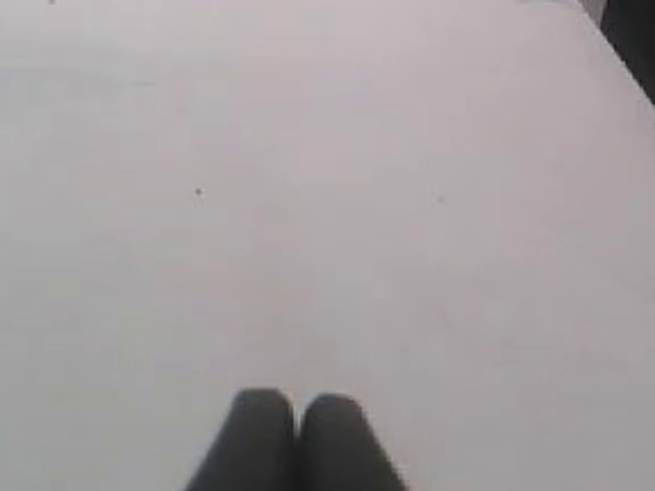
(1) Distance between the spot at (599, 453) and the spot at (474, 82) please
[centimetres] Answer in JSON.
Solution: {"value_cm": 21.3}
(2) What depth would a depth sensor at the camera report for the spot at (12, 210), in centimetres? Answer in JSON.
Solution: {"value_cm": 39.4}
(3) Could you tell me how far apart the spot at (12, 210) and the spot at (210, 383) really are, in centimetres? Answer in JSON.
Solution: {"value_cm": 10.8}
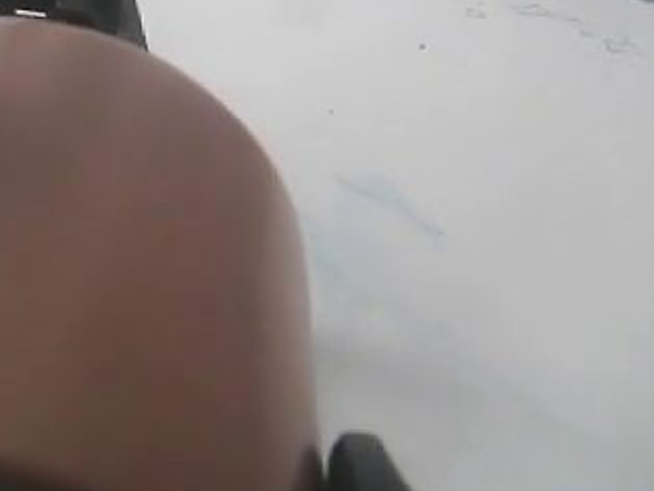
(4) Distance between the spot at (598, 329) and the spot at (330, 142) please
[centimetres] Answer in JSON.
Solution: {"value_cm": 14.3}
(5) What depth would a depth sensor at the camera report for the spot at (596, 115), in centimetres? Answer in JSON.
Solution: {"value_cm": 47.7}
(6) Could you tell me how far apart the spot at (253, 50) and the spot at (428, 238) really are, in centimetres? Answer in JSON.
Solution: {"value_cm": 13.5}
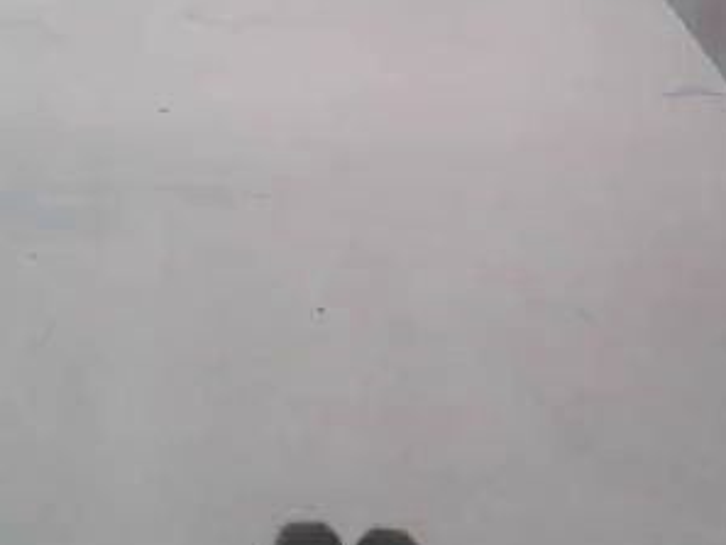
(7) Distance between the spot at (323, 74) and the spot at (323, 64) please
[centimetres] Answer in JSON.
Solution: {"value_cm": 1.0}
(8) What depth would a depth sensor at the camera report for the spot at (292, 35), in centimetres? Answer in JSON.
Solution: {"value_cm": 61.1}
(9) Could you tell me how far apart the spot at (233, 296) and the spot at (661, 260) really are, in centimetres? Answer in JSON.
Solution: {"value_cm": 16.1}
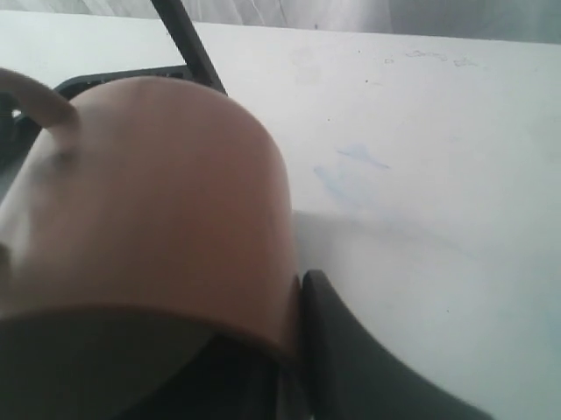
(10) Distance between the spot at (379, 138) and the spot at (498, 129) please
[centimetres] Answer in JSON.
Solution: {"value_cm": 10.1}
(11) What depth would a depth sensor at the camera report for the spot at (379, 138), in centimetres? Answer in JSON.
Solution: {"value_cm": 40.4}
(12) Could you tell me how far apart the spot at (503, 160) and the spot at (503, 213) really are, in centimetres? Answer in JSON.
Solution: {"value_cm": 5.1}
